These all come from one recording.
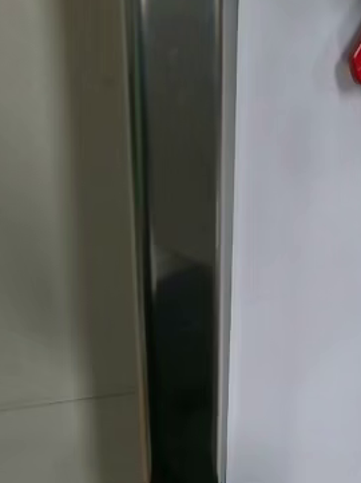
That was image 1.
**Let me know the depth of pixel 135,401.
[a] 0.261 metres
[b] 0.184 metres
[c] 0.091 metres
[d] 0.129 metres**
[d] 0.129 metres

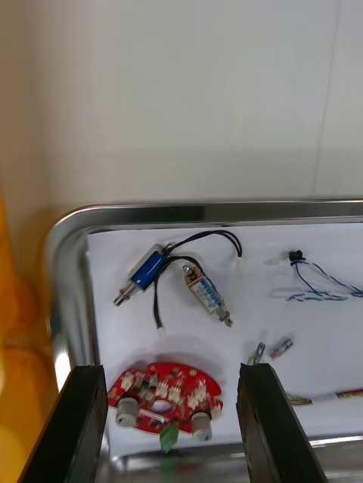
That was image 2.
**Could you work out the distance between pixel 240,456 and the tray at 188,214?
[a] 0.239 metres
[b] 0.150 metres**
[a] 0.239 metres

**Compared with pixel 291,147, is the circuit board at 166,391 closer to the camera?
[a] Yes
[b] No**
[b] No

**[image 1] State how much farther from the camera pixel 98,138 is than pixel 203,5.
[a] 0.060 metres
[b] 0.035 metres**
[b] 0.035 metres

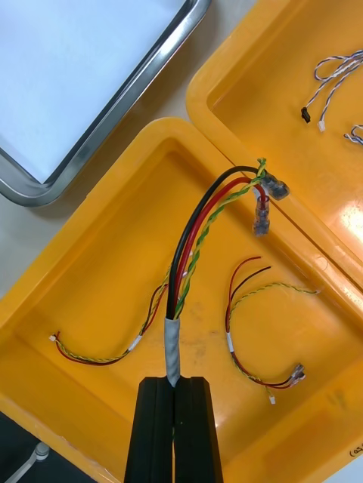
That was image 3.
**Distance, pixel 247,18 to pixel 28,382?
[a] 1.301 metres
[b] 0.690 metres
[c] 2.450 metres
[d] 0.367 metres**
[d] 0.367 metres

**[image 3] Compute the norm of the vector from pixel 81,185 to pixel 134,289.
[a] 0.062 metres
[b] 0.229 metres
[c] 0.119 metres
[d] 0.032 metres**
[c] 0.119 metres

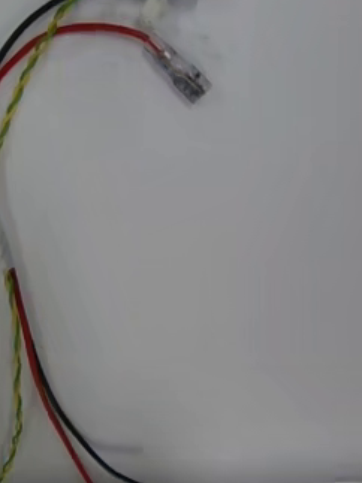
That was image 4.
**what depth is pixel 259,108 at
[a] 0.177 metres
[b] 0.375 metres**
[a] 0.177 metres

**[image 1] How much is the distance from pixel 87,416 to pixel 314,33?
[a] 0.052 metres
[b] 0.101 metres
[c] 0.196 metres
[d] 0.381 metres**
[b] 0.101 metres

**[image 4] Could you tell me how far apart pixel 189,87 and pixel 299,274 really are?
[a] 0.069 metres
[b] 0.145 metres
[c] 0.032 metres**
[a] 0.069 metres

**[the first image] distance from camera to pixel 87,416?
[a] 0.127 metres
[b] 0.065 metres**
[a] 0.127 metres

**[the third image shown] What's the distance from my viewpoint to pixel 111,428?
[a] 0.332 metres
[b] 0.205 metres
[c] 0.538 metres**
[a] 0.332 metres

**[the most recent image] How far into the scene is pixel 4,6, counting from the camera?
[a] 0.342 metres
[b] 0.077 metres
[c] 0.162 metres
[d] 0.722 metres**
[c] 0.162 metres

